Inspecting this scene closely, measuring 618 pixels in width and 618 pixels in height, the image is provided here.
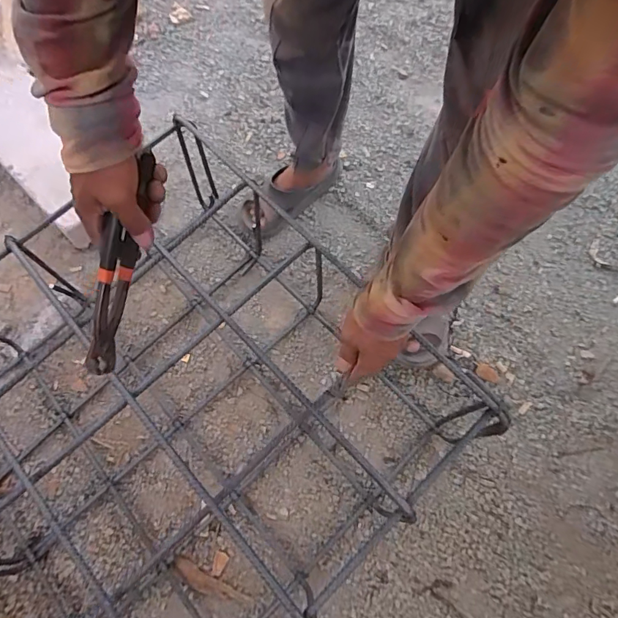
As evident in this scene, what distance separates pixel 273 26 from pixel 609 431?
2.741 ft

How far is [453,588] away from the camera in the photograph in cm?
69.3

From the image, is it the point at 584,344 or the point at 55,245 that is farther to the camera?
the point at 55,245

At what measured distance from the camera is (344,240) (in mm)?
932

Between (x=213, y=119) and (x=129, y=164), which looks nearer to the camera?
(x=129, y=164)

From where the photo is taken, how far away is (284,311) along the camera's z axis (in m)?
0.877

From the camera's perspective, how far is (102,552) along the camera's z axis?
70.9 cm

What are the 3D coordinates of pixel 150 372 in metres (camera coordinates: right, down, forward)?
(-0.306, 0.123, 0.832)

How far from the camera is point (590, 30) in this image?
22.4 centimetres

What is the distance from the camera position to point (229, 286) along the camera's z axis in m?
0.899

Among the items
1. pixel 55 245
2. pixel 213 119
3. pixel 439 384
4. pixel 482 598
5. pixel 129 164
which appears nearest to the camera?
pixel 129 164

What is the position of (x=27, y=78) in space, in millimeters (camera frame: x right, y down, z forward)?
(-654, -535, 998)

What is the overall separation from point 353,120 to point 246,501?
850mm

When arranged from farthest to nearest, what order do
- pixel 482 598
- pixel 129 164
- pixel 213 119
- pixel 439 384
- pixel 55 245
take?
pixel 213 119 → pixel 55 245 → pixel 439 384 → pixel 482 598 → pixel 129 164

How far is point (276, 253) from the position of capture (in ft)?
3.049

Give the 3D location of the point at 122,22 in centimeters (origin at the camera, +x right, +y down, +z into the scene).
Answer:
(-14.2, -21.8, 33.1)

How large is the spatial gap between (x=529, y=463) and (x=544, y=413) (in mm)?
93

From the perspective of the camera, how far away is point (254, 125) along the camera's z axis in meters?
1.038

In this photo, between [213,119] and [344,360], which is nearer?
[344,360]

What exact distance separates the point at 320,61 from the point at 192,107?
50.6cm

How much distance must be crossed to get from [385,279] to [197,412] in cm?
49.7

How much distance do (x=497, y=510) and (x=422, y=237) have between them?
0.554 meters

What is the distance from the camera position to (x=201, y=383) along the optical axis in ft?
2.711
